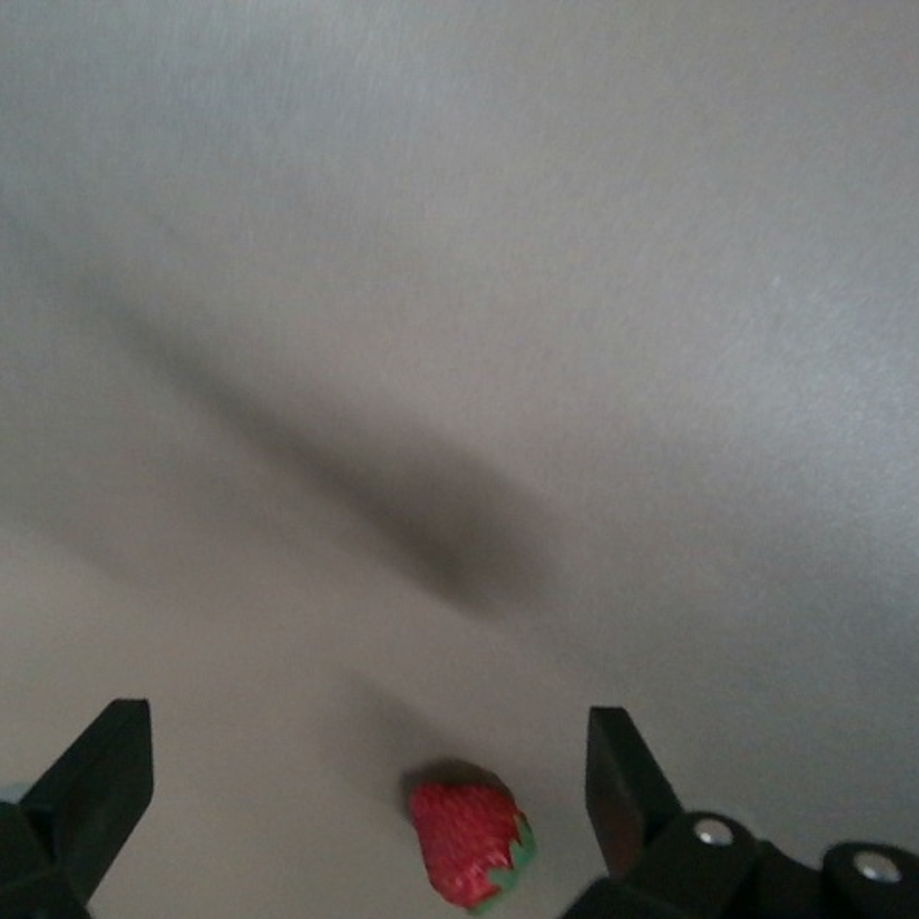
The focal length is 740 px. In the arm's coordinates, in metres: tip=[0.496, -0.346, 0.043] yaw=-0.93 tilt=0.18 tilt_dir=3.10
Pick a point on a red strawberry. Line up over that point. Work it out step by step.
Red strawberry: at (477, 843)
Spot straight below the gripper: (400, 648)
Offset right in the picture ≈ 0.023 m
Offset up in the picture ≈ -0.050 m
Picture right, in the arm's axes = (cos(yaw), sin(yaw)) = (cos(-0.93), sin(-0.93)) = (0.598, -0.802)
Picture up, in the arm's axes = (-sin(yaw), cos(yaw)) = (0.802, 0.598)
Move = offset right × picture right + offset up × picture up = 0.023 × (0.598, -0.802) + (-0.050) × (0.802, 0.598) = (-0.026, -0.048) m
New position = tip + move = (0.496, -0.346) + (-0.026, -0.048) = (0.470, -0.394) m
Distance to move = √((-0.026)² + (-0.048)²) = 0.055 m
Lined up before moving (within 0.02 m)? 0.055 ≥ 0.02, so no
